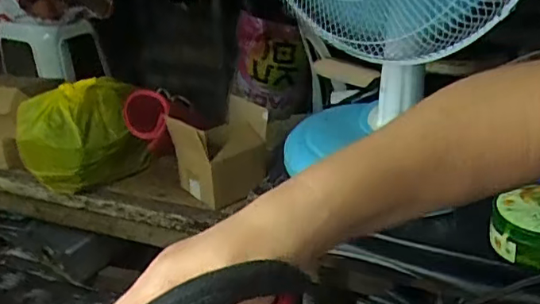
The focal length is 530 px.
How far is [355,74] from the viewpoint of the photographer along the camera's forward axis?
974 mm

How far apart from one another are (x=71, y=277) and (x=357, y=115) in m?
0.823

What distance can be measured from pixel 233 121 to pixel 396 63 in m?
0.483

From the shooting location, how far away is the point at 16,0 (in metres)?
1.990

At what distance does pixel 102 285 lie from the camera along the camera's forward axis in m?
1.245

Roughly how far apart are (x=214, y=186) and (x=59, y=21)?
1.396m

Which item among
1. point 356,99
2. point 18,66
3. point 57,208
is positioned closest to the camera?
point 356,99

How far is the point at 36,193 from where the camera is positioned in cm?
122.6

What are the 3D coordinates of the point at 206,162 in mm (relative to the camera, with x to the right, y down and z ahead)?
(-121, 20, 1014)

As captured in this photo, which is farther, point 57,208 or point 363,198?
point 57,208

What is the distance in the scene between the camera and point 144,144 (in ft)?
3.628

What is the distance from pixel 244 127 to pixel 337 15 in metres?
0.458

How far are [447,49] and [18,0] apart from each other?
185.0 centimetres

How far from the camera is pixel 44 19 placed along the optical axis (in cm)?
205.0

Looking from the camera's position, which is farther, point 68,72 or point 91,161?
point 68,72

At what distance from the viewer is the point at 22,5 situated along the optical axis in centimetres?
200.6

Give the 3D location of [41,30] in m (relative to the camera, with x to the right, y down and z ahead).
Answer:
(-0.875, -0.466, 2.068)

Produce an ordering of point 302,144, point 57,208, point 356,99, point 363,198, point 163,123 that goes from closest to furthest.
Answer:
point 363,198 → point 302,144 → point 356,99 → point 163,123 → point 57,208

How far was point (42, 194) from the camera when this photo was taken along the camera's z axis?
3.956 ft

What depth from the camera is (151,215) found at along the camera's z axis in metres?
1.114

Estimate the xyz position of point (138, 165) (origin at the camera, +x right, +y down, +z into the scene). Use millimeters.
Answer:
(-276, 28, 1128)

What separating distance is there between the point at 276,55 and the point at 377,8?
1.620 metres

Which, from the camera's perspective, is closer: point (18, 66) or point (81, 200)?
point (81, 200)
